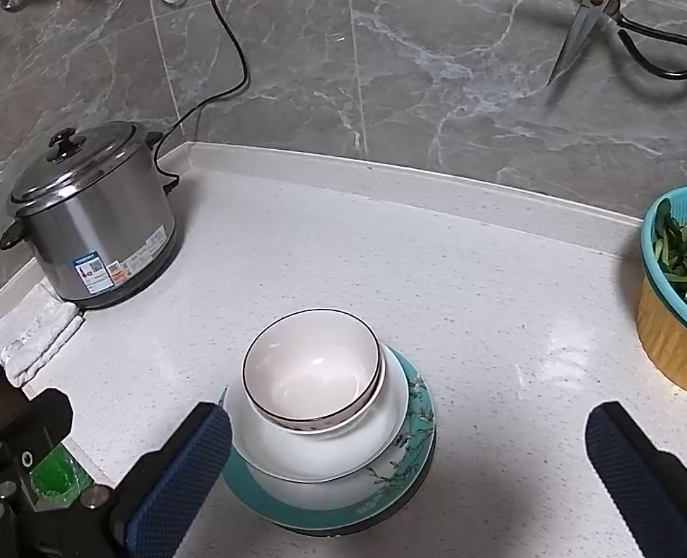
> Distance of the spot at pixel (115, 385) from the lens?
From the viewpoint of this photo, the spot at pixel (115, 385) is 0.484 m away.
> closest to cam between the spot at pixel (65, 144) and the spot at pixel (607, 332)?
Between the spot at pixel (65, 144) and the spot at pixel (607, 332), the one more in the foreground is the spot at pixel (607, 332).
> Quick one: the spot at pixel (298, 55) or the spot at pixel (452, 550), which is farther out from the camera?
Comparing how far the spot at pixel (452, 550) and the spot at pixel (298, 55) are from the camera, the farther is the spot at pixel (298, 55).
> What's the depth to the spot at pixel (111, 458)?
Measured from the camera, the spot at pixel (111, 458) is 0.406 m away.
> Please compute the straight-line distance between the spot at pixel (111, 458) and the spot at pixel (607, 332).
The spot at pixel (111, 458) and the spot at pixel (607, 332) sit about 0.586 m from each other.
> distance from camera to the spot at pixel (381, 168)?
The camera sees the spot at pixel (381, 168) at a depth of 0.653 m.
